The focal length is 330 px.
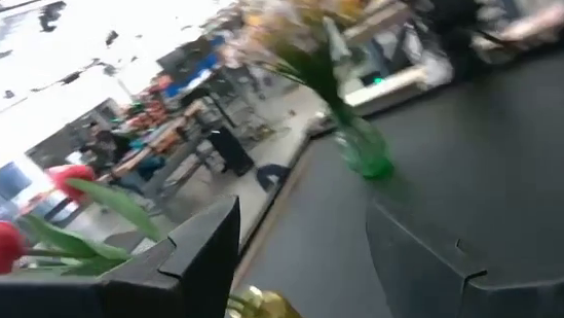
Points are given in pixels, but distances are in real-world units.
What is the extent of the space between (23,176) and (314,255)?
14.380ft

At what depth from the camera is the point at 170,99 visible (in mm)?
4768

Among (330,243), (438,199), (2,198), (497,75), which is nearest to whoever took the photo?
(438,199)

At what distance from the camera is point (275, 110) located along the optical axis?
18.703 ft

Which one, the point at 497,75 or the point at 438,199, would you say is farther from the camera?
the point at 497,75

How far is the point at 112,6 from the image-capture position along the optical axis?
438.4 cm

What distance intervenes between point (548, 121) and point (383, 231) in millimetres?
461

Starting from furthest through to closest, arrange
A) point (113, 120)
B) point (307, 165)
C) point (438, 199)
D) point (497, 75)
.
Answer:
point (113, 120)
point (307, 165)
point (497, 75)
point (438, 199)

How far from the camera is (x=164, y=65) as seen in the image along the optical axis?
15.643ft

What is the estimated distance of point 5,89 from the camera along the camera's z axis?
3.67 meters

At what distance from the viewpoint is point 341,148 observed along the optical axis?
57.5cm

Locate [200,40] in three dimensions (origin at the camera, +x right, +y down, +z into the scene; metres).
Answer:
(-1.246, -1.812, 5.059)

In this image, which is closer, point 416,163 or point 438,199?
point 438,199

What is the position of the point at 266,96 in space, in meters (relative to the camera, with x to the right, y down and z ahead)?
(-0.268, -1.080, 5.735)

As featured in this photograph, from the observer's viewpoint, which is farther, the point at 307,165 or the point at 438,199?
the point at 307,165

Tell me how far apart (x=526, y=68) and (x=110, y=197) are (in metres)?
0.64

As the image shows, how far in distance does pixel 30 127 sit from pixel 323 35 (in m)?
4.53

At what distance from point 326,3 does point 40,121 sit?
455.1 cm

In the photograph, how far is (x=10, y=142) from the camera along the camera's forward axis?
3.67 meters

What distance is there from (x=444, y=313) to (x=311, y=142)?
79.0 centimetres

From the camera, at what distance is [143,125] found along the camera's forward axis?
4524 mm

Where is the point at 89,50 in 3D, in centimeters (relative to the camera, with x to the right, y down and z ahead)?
(-248.5, -139.5, 421.9)

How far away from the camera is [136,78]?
4.54 m
